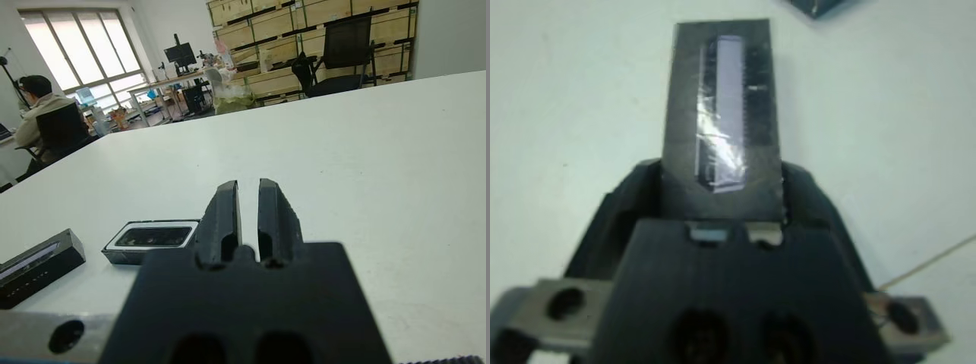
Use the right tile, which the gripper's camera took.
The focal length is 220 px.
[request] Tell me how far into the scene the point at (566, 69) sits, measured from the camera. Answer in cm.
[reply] Roughly 15.3cm from the viewpoint.
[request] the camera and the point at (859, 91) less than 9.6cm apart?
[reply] no
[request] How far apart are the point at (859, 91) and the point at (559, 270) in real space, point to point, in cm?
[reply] It comes to 18.9cm.
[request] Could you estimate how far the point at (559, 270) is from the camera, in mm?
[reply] 114mm or so.
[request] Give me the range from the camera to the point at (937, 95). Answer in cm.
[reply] It's roughly 12.1cm from the lens.
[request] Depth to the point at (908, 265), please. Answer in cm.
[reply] About 9.9cm from the camera.
